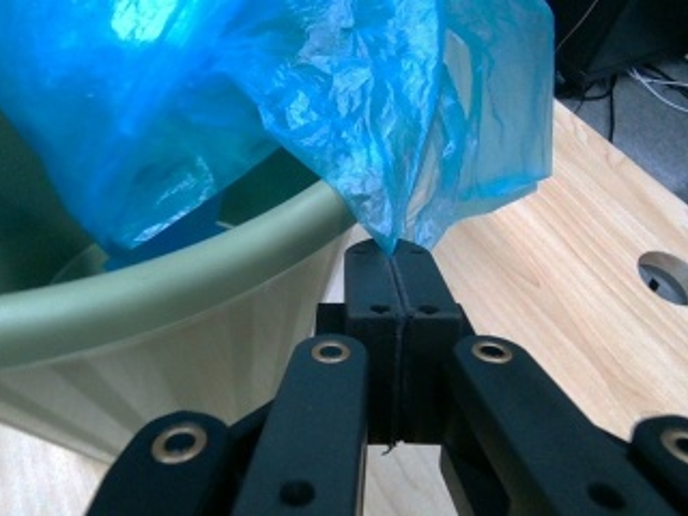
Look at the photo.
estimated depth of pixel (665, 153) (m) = 1.493
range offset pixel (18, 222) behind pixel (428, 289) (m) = 0.161
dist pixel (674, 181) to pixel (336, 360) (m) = 1.692
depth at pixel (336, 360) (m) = 0.070
